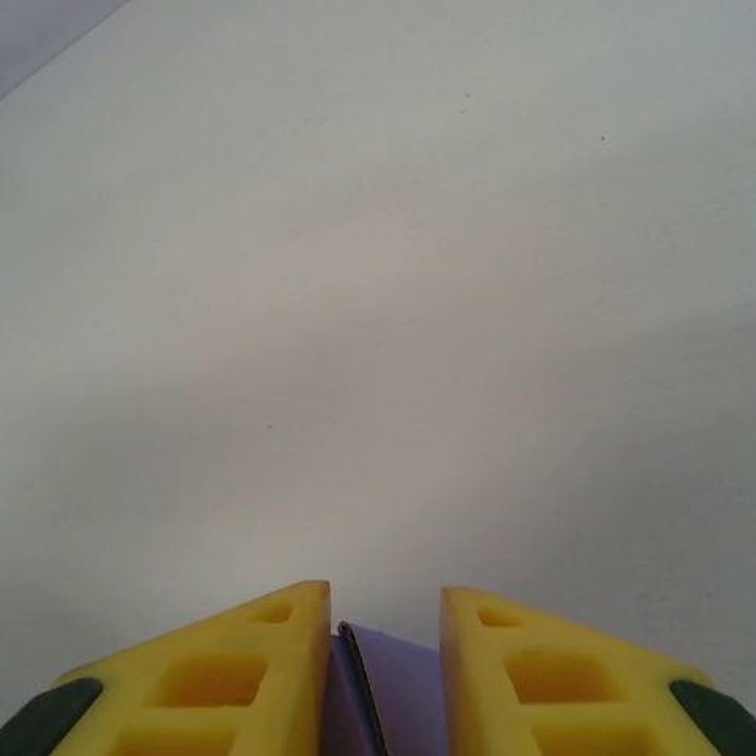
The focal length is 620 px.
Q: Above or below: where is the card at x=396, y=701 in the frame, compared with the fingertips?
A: In the frame, the card at x=396, y=701 is below the fingertips.
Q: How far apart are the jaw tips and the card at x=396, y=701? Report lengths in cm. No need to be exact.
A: Looks like 2 centimeters.
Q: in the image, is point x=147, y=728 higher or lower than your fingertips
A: In the image, point x=147, y=728 appears lower than the fingertips.
